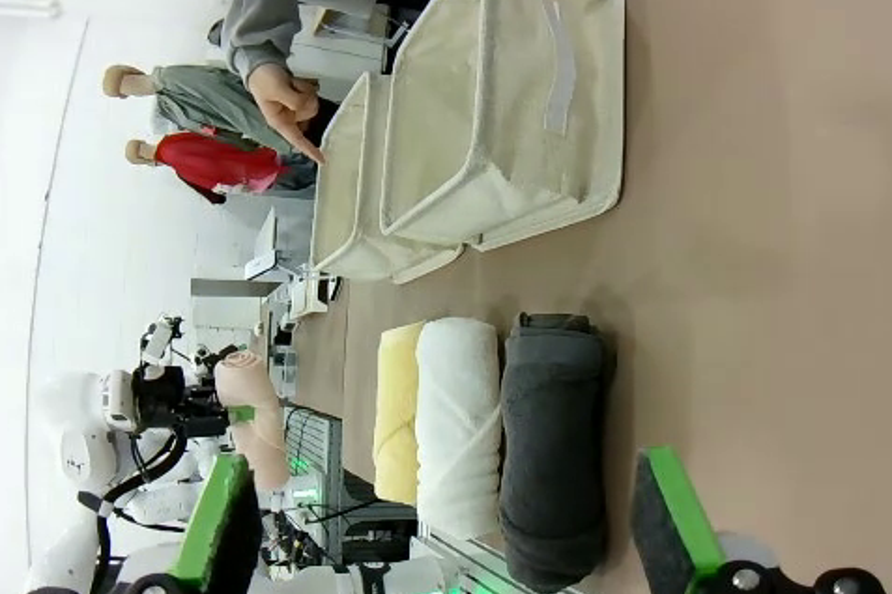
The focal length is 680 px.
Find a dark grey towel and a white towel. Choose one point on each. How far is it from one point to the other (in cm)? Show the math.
Dark grey towel: pixel (554, 503), depth ≈ 46.9 cm
White towel: pixel (459, 419), depth ≈ 64.0 cm
Offset in the image plane ≈ 7.5 cm
Depth offset = 64.0 - 46.9 = 17.1 cm
Straight-line distance = sqrt(offset in the image plane^2 + depth offset^2) = sqrt(7.5^2 + 17.1^2) = 18.7 cm
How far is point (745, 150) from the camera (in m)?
0.401
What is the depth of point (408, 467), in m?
0.793
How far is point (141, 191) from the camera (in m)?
5.278
